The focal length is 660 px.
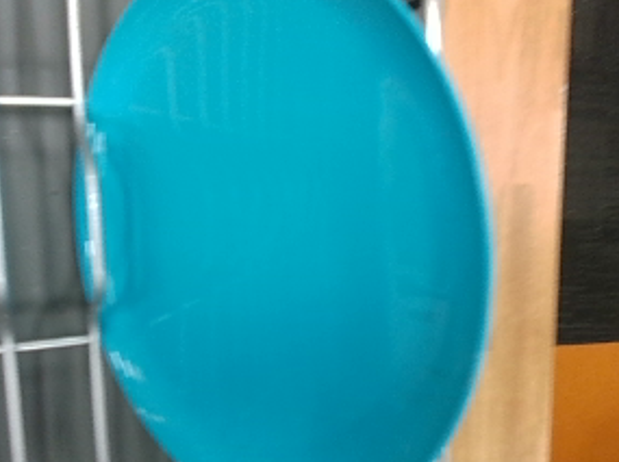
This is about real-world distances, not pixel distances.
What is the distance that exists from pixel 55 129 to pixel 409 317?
0.554ft

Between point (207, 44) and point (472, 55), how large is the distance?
0.212 m

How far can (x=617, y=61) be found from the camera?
1442 mm

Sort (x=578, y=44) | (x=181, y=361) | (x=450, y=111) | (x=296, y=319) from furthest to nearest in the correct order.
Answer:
(x=578, y=44)
(x=181, y=361)
(x=296, y=319)
(x=450, y=111)

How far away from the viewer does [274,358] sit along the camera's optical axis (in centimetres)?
21.3

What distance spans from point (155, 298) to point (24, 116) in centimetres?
9.0

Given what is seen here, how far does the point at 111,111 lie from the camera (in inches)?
9.56

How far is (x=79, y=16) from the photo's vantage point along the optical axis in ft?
0.881

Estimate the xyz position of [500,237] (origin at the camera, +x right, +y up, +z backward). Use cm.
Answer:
(11.4, -0.4, -39.5)

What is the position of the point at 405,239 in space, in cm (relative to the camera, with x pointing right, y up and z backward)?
(2.5, -0.2, -17.4)

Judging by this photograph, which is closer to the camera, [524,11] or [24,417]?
[24,417]

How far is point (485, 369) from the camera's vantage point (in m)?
0.397

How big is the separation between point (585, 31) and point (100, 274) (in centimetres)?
141.0

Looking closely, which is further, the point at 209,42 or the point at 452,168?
the point at 209,42

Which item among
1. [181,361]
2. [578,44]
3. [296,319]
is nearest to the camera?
[296,319]

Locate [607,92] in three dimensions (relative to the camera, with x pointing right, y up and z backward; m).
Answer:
(0.637, 0.297, -1.433)

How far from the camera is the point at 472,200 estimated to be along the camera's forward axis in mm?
154

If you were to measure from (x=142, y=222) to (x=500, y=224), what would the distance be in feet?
0.753

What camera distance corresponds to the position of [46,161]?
0.266m

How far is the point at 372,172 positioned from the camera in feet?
0.582

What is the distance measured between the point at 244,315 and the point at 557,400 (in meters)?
1.307

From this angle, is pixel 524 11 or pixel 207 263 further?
pixel 524 11

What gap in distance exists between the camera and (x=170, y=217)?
9.24 inches
